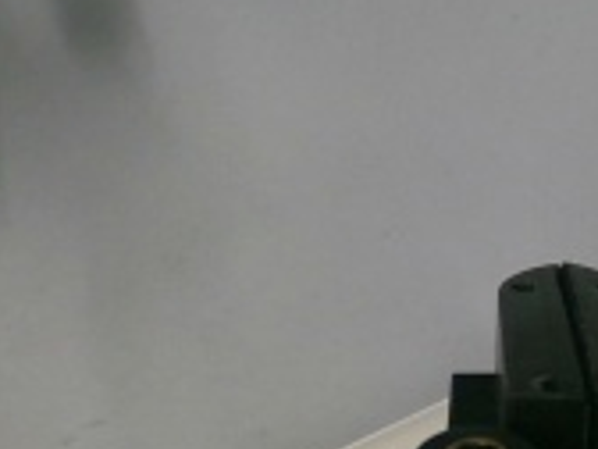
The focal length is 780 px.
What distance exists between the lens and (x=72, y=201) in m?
0.227

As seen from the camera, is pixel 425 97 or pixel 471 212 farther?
pixel 425 97

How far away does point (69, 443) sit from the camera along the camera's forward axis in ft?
0.627

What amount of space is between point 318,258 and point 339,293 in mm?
11

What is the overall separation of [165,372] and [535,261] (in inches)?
3.50

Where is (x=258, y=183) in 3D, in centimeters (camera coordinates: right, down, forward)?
(-0.9, -1.0, 20.1)

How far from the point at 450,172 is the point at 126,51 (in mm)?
114

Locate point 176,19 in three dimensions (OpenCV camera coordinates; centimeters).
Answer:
(-3.4, -5.9, 24.3)

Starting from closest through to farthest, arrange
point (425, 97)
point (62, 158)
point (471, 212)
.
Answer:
point (471, 212) < point (425, 97) < point (62, 158)

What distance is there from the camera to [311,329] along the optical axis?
0.576ft

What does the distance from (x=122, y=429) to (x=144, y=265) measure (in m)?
0.041

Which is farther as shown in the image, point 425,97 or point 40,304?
point 40,304

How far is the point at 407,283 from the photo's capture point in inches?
6.69

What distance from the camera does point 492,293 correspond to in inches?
6.27

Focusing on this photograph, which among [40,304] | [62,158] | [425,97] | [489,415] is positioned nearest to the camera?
[489,415]

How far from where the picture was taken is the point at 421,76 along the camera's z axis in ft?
0.637

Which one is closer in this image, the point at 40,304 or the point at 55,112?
the point at 40,304

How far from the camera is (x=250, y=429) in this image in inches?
6.75

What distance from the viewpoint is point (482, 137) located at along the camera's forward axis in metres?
0.178

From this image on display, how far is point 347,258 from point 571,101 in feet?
0.207

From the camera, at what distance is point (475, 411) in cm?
8.1

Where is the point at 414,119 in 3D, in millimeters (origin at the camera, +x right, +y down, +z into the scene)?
(29, -26, 189)

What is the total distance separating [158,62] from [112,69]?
16mm
